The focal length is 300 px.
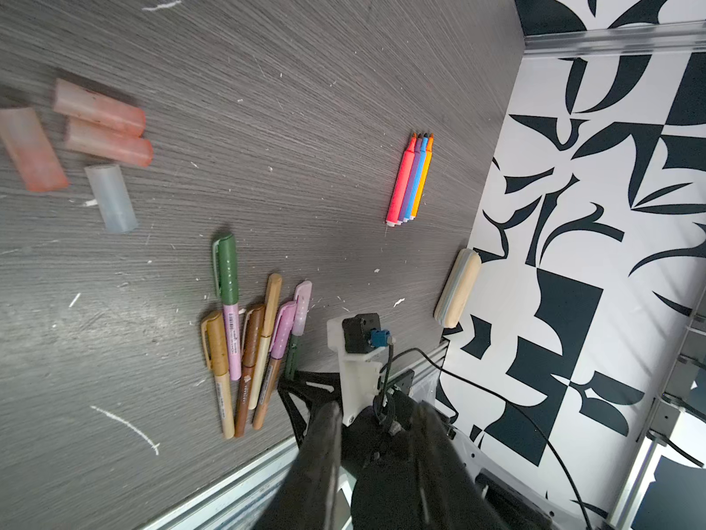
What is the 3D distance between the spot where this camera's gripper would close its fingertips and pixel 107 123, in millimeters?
202

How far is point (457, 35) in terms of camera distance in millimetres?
420

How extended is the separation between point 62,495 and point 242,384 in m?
0.127

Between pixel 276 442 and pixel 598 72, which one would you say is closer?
pixel 276 442

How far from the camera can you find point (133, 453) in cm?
25.7

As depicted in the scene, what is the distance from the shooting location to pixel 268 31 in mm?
227

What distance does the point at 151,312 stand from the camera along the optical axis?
23.1 centimetres

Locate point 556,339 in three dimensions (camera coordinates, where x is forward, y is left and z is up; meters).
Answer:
(0.661, -0.477, -0.163)

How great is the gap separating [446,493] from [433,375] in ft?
2.615

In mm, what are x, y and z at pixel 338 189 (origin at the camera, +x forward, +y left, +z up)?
(334, 14, 80)

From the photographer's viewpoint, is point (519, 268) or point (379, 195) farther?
point (519, 268)

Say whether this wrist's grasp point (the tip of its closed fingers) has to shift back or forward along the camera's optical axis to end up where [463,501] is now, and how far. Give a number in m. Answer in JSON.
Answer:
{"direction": "back", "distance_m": 0.037}

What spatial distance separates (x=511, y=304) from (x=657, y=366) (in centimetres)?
28.5

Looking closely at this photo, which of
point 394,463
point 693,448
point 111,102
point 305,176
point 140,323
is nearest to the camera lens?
point 111,102

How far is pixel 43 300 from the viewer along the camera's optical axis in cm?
18.7

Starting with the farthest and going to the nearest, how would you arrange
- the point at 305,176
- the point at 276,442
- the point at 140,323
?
the point at 276,442 > the point at 305,176 > the point at 140,323

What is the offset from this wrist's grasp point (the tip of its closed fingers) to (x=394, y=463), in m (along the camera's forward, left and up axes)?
(0.105, -0.022, -0.076)

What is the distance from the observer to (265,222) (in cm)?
27.8

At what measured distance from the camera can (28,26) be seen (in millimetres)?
151

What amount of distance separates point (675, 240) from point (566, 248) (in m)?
0.182

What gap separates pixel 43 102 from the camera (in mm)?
162

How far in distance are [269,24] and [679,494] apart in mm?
944

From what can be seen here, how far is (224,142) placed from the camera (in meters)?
0.230

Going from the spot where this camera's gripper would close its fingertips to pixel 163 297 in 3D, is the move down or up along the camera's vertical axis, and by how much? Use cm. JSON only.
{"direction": "up", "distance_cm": 2.5}

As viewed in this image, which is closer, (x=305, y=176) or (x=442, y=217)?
(x=305, y=176)

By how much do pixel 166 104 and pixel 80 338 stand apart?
15.1 cm

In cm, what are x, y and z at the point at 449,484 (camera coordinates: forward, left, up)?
(6.3, -2.1, -4.3)
